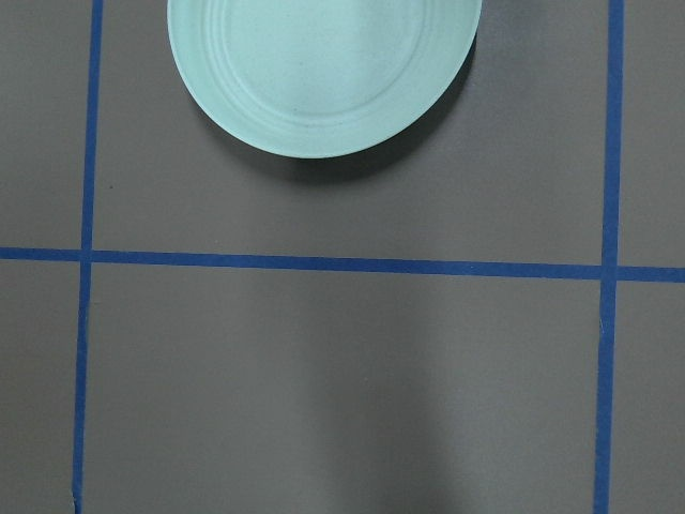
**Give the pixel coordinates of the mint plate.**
[322, 64]

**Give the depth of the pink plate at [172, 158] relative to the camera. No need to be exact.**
This image doesn't seem to have a pink plate in it.

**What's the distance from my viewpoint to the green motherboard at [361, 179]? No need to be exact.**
This photo doesn't show any green motherboard.

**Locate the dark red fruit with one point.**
I don't see any dark red fruit in this image.

